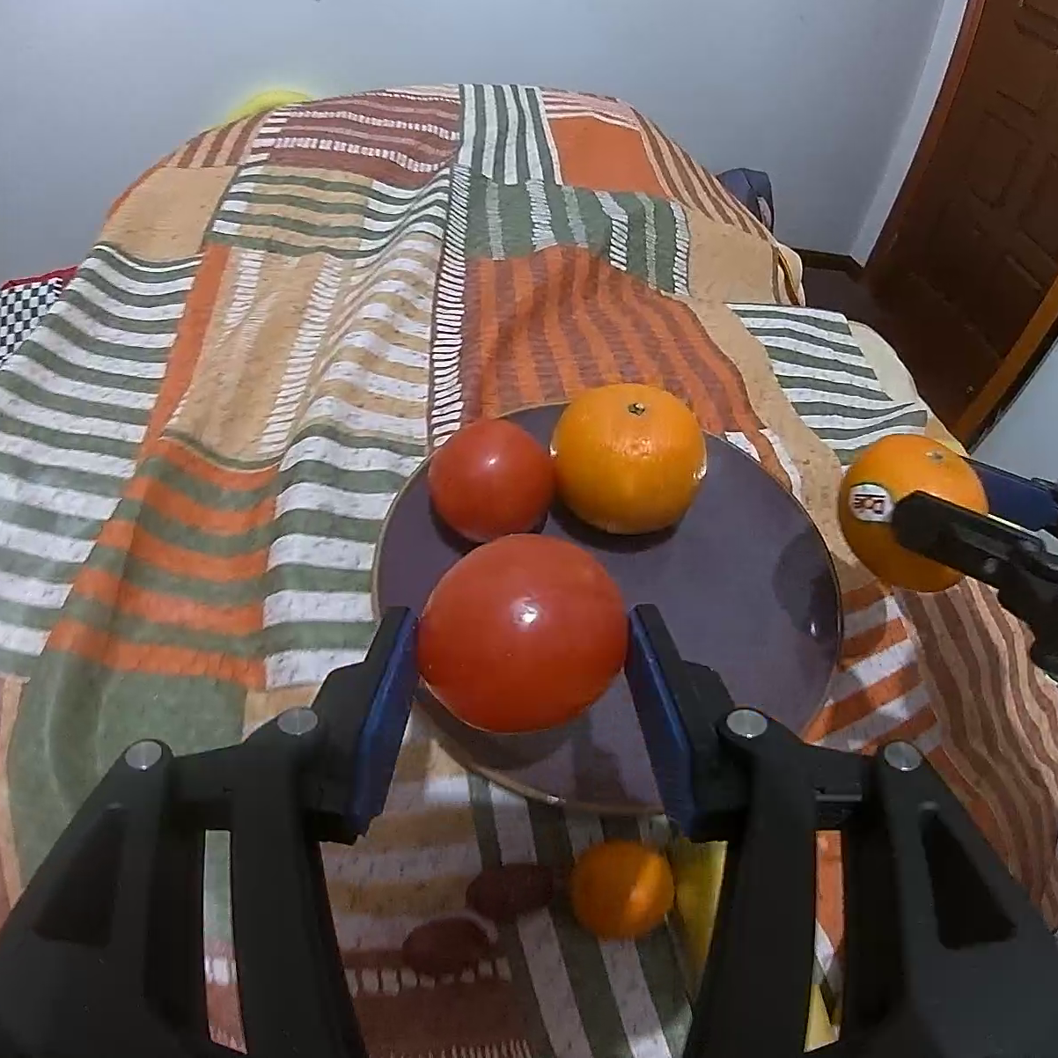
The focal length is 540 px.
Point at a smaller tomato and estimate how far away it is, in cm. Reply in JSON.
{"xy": [491, 491], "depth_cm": 19.6}
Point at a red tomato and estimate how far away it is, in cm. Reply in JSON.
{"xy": [524, 630], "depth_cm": 9.9}
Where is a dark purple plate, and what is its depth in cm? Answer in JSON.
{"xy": [751, 591], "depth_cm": 21.3}
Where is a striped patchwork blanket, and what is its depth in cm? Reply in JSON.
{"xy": [171, 443], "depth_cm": 21.0}
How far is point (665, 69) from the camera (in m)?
1.065
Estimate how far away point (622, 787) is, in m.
0.152
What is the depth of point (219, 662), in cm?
17.4
